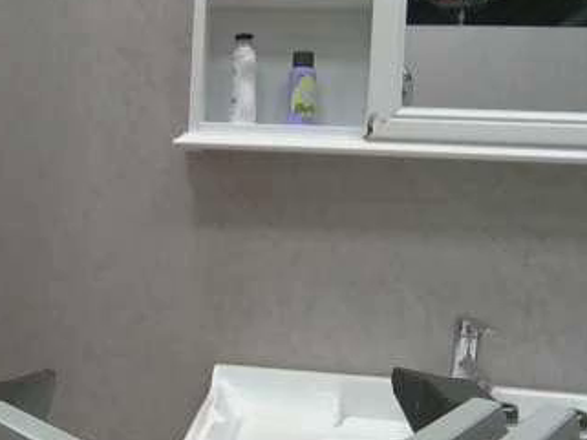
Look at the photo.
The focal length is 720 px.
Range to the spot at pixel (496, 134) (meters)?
Maybe 1.103 meters.

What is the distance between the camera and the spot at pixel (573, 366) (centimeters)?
Roughly 122.7 centimeters from the viewpoint.

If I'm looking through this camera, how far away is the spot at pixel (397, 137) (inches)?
Depth: 43.5 inches.

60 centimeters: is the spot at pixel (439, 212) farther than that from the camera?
Yes.

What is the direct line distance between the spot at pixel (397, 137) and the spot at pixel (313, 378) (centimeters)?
The distance is about 41.8 centimeters.

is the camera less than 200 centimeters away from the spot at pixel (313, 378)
Yes.

